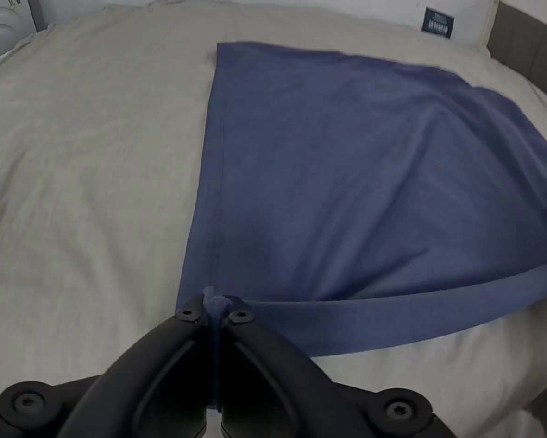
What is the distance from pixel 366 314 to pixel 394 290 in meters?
0.043

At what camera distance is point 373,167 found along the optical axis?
24.3 centimetres

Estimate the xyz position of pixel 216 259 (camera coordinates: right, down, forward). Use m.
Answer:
(-0.037, 0.028, 0.172)

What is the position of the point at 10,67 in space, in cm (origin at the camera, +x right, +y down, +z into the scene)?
(-62.8, -35.4, 33.5)

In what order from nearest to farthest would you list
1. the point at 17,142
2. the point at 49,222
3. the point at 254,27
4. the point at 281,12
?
the point at 49,222
the point at 17,142
the point at 254,27
the point at 281,12

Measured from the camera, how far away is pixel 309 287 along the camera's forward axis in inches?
6.70

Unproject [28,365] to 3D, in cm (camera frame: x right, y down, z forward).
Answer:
(-14.8, 10.6, 10.3)

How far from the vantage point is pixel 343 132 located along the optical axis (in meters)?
0.269

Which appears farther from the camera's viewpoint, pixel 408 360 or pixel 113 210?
pixel 113 210

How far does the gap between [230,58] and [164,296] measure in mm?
355

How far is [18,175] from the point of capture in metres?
0.181

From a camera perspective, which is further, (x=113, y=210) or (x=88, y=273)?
(x=113, y=210)

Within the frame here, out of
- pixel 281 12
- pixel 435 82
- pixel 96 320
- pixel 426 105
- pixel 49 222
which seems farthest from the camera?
pixel 281 12

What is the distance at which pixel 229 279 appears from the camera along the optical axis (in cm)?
16.5

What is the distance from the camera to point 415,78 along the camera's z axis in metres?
0.379

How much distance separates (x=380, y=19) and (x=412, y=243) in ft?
3.775

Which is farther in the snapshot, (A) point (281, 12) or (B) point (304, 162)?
(A) point (281, 12)

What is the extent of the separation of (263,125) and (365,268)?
0.170 meters

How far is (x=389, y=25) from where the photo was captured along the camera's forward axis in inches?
29.89

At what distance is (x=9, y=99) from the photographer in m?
0.253

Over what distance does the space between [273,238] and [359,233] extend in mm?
66

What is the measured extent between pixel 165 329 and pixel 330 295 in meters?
0.114

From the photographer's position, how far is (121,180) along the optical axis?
19.9 centimetres
